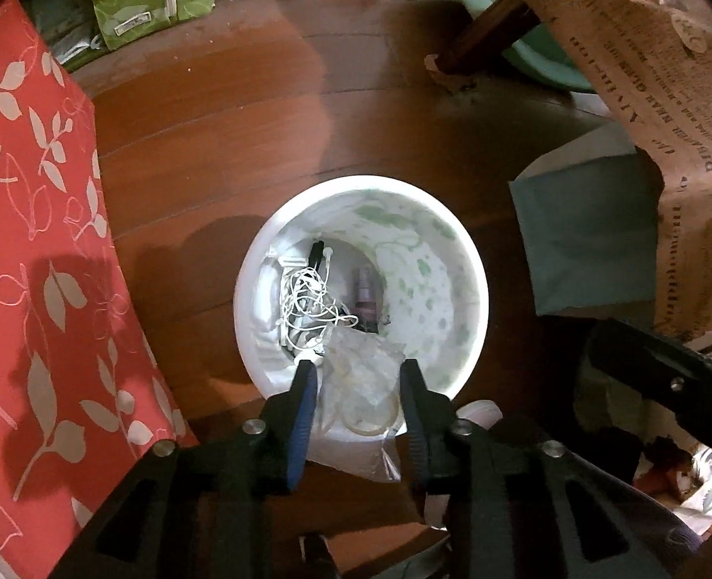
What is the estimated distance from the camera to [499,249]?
0.456 meters

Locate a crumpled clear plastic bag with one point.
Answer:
(364, 380)

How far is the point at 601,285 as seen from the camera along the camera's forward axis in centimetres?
34.2

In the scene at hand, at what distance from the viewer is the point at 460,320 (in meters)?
0.244

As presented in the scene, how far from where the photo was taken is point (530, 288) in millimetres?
480

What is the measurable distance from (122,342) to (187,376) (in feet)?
0.343

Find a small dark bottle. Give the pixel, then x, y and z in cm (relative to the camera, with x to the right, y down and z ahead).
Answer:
(367, 295), at (1.3, 0.7, 37.4)

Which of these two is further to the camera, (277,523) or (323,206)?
(277,523)

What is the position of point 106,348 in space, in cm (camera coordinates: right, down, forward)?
(-22.4, 5.2, 20.4)

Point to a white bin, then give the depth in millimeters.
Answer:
[477, 290], 227 millimeters

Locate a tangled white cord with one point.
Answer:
(309, 290)

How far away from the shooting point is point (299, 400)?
0.093 metres

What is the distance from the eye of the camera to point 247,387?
1.145 feet

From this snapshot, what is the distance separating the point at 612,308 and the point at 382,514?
481 mm

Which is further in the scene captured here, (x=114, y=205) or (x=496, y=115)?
(x=496, y=115)

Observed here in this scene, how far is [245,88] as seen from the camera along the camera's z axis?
0.333 meters

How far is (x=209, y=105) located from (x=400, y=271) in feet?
1.085

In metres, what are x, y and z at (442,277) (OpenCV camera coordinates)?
(0.075, -0.011, 0.260)

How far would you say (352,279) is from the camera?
37.3 centimetres

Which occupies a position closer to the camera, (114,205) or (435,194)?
(114,205)

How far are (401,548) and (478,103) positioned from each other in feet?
2.738
